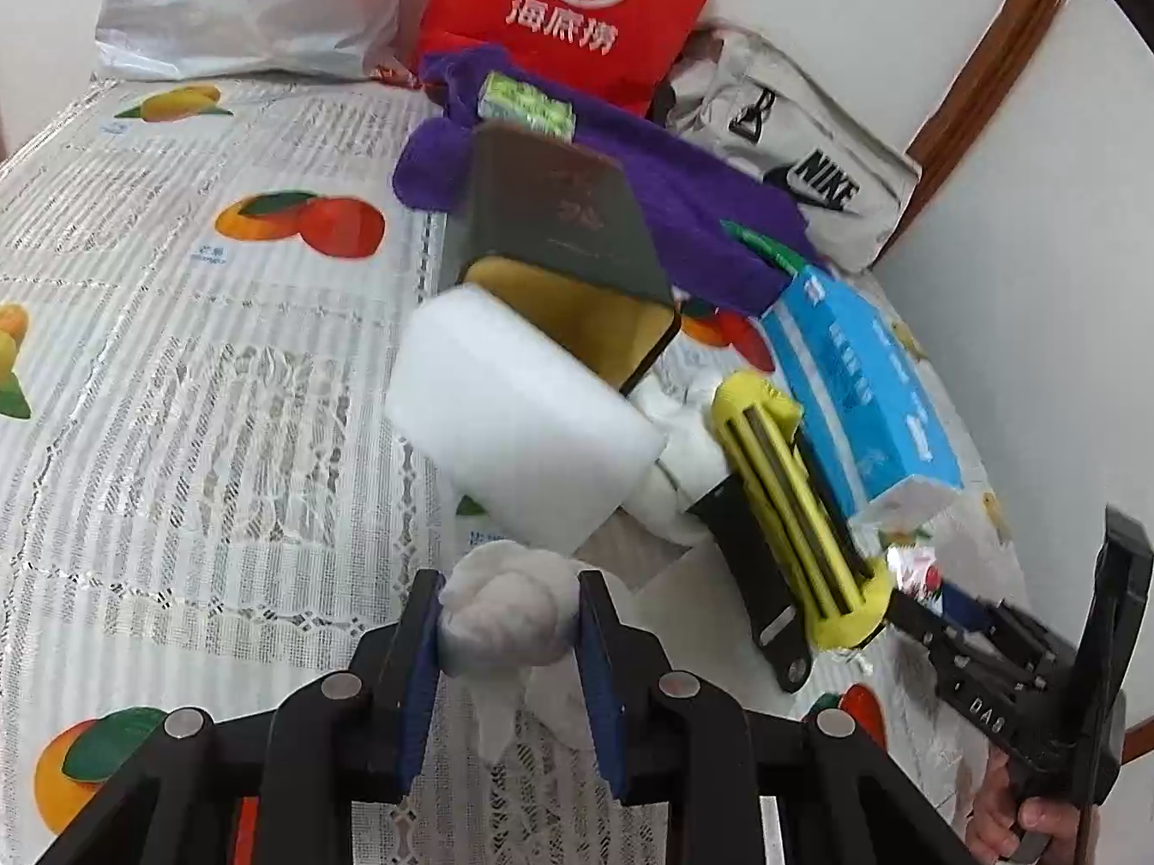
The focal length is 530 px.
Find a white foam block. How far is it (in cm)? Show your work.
Location: (508, 416)
Edge pixels: (407, 325), (615, 509)
Size in pixels = √((615 - 407)² + (509 - 325)²) = 278 px
Real size ≈ 8.1 cm
Distance from the camera = focal length × real size / size in pixels = 530 × 8.1 / 278 = 15.4 cm
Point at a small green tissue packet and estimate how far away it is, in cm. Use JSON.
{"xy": [504, 99], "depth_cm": 30.3}
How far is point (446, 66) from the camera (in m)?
0.294
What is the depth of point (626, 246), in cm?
18.1
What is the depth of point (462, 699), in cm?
13.7
